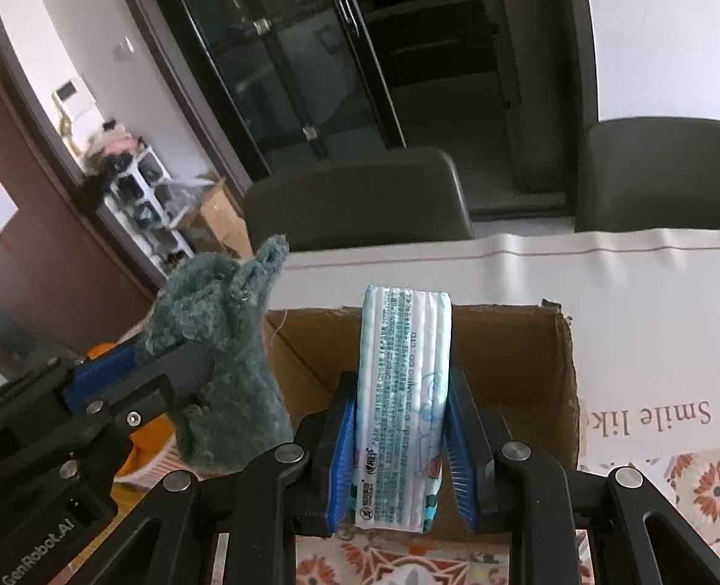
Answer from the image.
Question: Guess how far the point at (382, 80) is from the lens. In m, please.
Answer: 1.193 m

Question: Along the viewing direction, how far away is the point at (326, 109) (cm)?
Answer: 135.3 cm

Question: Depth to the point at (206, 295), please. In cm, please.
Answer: 13.4 cm

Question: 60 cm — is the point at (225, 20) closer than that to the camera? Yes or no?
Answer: no

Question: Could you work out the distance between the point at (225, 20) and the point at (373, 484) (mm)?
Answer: 1592 mm

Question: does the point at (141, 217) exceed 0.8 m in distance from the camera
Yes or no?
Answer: yes

